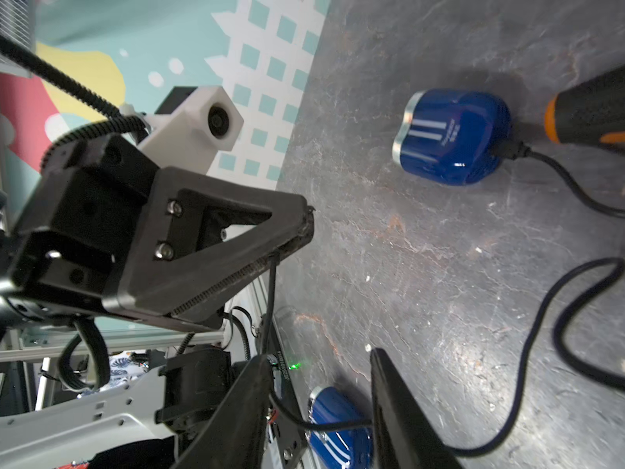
the point at (383, 360) range from camera (mm): 87
the point at (316, 436) range from camera (mm): 251
the point at (516, 299) range from camera (mm): 149
the point at (195, 60) range from camera (mm): 427
the point at (85, 425) range from camera (mm): 287
the point at (609, 107) range from camera (mm): 102
measured depth of the point at (214, 107) (mm): 168
the point at (516, 299)–the point at (195, 60) distance (mm): 514
